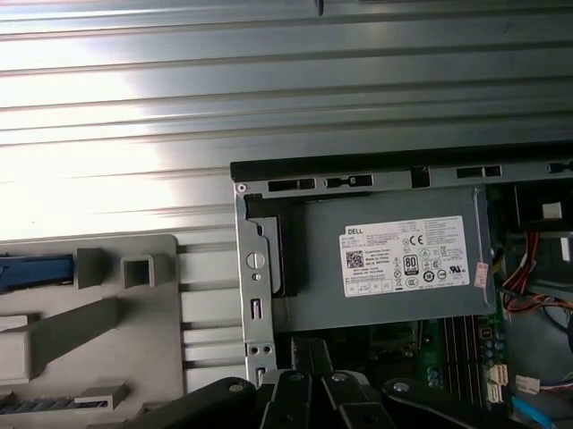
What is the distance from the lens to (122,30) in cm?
37.9

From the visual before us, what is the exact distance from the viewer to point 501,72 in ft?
1.28

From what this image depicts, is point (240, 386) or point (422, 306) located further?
point (422, 306)

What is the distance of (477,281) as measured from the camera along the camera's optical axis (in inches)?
8.44

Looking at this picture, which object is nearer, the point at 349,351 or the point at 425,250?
the point at 425,250

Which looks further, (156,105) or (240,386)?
(156,105)

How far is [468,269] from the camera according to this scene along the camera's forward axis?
21.5 cm

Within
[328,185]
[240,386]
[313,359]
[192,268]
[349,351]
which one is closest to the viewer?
[240,386]

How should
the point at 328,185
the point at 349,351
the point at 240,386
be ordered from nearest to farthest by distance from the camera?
the point at 240,386 → the point at 328,185 → the point at 349,351

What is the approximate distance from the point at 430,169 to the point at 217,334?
266 millimetres

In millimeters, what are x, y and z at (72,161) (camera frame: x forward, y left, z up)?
(370, 226, 61)

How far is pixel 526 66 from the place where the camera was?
0.39 metres

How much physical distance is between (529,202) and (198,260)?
290 millimetres

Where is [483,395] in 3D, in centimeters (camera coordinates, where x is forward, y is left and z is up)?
(34.6, -19.5, -17.5)

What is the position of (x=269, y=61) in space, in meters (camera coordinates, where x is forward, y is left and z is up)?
(0.381, 0.019, 0.171)

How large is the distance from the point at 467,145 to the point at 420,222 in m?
0.22

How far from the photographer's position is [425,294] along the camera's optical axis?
0.21 meters

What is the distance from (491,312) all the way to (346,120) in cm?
24.1

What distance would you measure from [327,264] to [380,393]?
0.355 ft

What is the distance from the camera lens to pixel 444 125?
15.10 inches

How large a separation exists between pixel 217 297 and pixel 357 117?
0.24 metres

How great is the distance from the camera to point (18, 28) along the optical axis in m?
0.38

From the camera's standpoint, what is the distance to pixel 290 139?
377 millimetres
